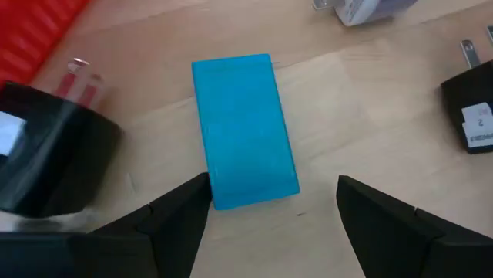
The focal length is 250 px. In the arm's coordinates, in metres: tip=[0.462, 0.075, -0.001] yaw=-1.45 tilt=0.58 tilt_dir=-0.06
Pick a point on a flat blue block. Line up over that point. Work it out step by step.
Flat blue block: pixel (246, 128)
Where the gripper would land: (271, 185)
Gap right in the image ≈ -0.012 m
Gap up in the image ≈ 0.023 m
Image right, in the arm's axes = (cos(yaw), sin(yaw)) = (cos(-1.45), sin(-1.45)) = (0.121, -0.993)
Image up, in the arm's axes = (-sin(yaw), cos(yaw)) = (0.993, 0.121)
Move = gap right × image right + gap up × image up = -0.012 × (0.121, -0.993) + 0.023 × (0.993, 0.121) = (0.021, 0.015) m
New position = tip + move = (0.462, 0.075) + (0.021, 0.015) = (0.483, 0.090) m
Length of the move = √(0.021² + 0.015²) = 0.026 m
Lined up already (within 0.02 m)? 0.026 ≥ 0.02, so no
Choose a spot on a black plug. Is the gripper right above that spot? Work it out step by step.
Black plug: pixel (471, 113)
Where the gripper would land: (271, 185)
Gap right in the image ≈ 0.098 m
Gap up in the image ≈ 0.034 m
Image right, in the arm's axes = (cos(yaw), sin(yaw)) = (cos(-1.45), sin(-1.45)) = (0.121, -0.993)
Image up, in the arm's axes = (-sin(yaw), cos(yaw)) = (0.993, 0.121)
Move = gap right × image right + gap up × image up = 0.098 × (0.121, -0.993) + 0.034 × (0.993, 0.121) = (0.046, -0.093) m
New position = tip + move = (0.462, 0.075) + (0.046, -0.093) = (0.508, -0.018) m
Length of the move = √(0.046² + (-0.093)²) = 0.104 m
Lined up (within 0.02 m)? 0.104 ≥ 0.02, so no
